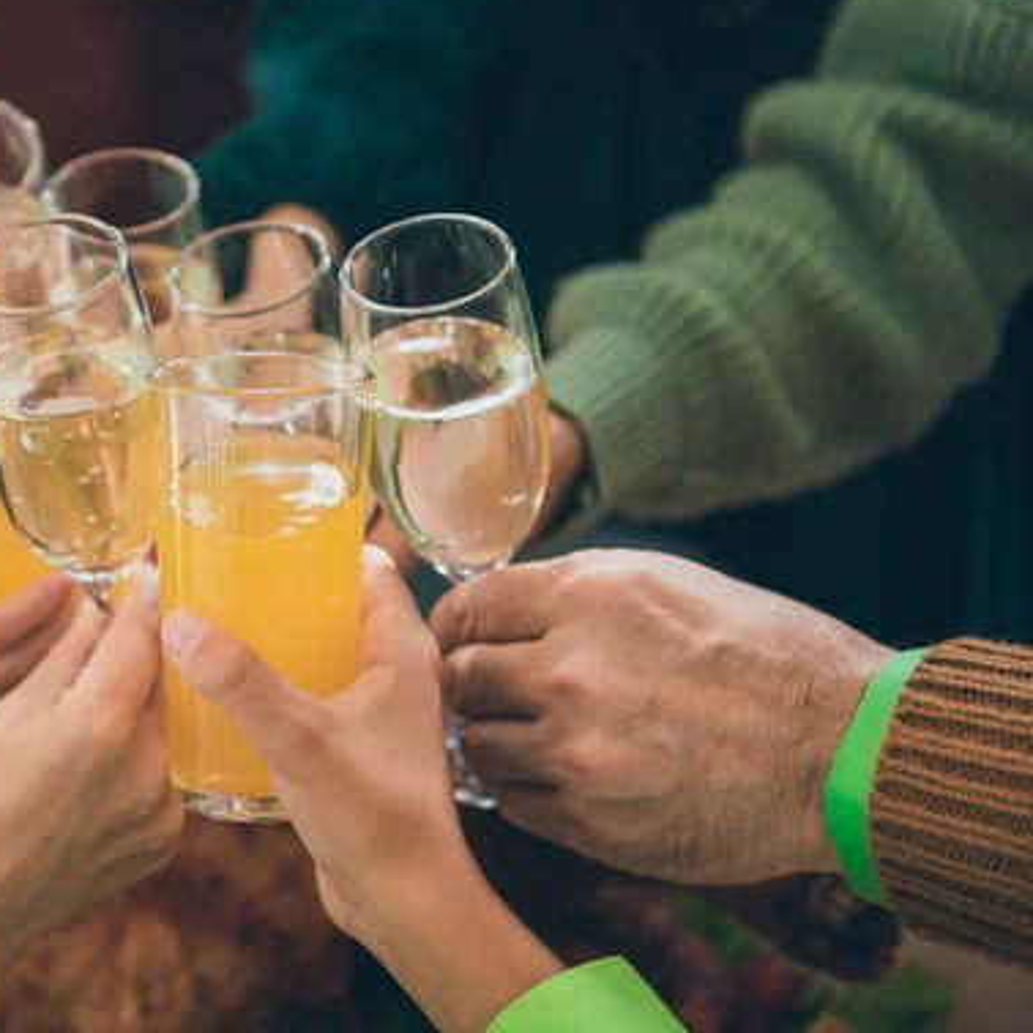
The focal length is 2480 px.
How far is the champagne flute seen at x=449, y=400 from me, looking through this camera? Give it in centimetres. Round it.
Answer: 81 cm from the camera.
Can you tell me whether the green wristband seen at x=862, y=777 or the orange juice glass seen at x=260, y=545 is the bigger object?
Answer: That's the orange juice glass.
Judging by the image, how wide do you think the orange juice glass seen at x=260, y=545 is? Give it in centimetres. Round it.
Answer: Around 6 cm across.
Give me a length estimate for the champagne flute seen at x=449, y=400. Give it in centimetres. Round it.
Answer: My estimate is 19 cm.
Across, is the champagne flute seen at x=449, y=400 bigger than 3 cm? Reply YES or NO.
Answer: YES
